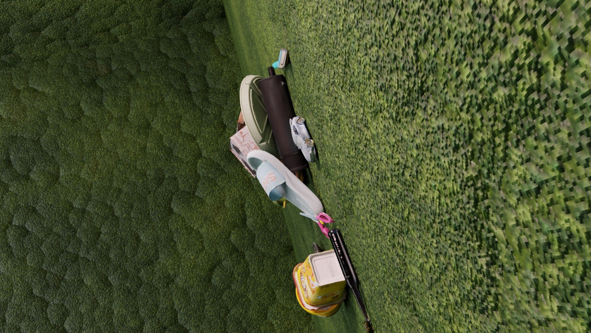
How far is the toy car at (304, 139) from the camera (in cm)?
92.8
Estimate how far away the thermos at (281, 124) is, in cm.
108.1
